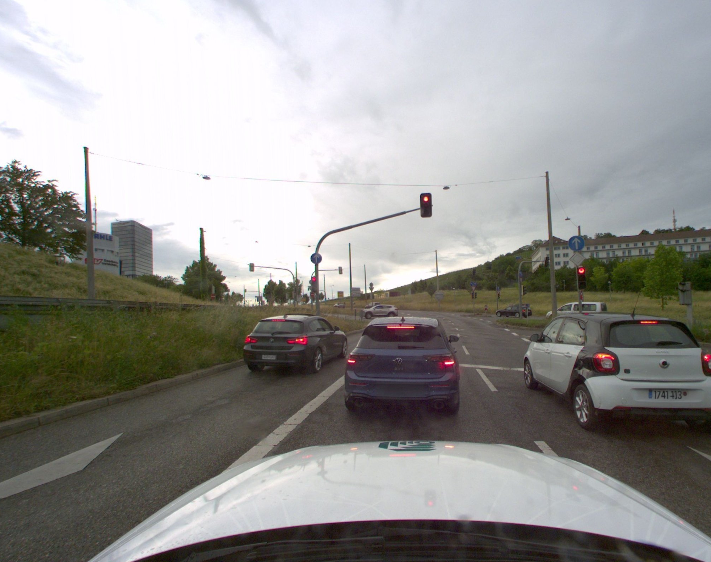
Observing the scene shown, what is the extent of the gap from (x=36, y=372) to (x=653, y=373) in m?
8.76

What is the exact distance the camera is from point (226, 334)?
1114 cm

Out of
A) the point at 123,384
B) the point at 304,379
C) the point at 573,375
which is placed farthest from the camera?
the point at 304,379

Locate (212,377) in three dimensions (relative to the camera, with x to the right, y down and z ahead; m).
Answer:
(-3.24, 2.23, 8.35)

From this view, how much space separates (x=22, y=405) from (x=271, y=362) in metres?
3.94

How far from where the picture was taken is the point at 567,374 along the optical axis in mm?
4539

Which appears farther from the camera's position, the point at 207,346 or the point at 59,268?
the point at 59,268

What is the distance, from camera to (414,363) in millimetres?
4618

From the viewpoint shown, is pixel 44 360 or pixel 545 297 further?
pixel 545 297

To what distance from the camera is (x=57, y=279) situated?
2943 cm

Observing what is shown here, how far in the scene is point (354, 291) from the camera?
195 feet

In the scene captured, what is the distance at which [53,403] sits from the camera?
18.3 feet

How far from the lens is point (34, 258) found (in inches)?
1336

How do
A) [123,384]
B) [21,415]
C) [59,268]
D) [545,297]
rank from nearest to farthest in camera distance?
1. [21,415]
2. [123,384]
3. [59,268]
4. [545,297]

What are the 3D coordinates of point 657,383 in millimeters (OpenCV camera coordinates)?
(3644, 1201, 3586)

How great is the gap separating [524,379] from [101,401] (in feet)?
25.0

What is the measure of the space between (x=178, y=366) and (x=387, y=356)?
18.5ft

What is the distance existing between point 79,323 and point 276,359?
12.9 ft

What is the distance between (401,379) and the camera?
4.57 m

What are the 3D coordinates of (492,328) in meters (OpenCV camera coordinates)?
(10.20, 3.39, 24.06)

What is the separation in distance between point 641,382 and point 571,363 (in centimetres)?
92

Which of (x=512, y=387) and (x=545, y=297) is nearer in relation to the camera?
(x=512, y=387)

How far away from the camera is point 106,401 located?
20.0 feet
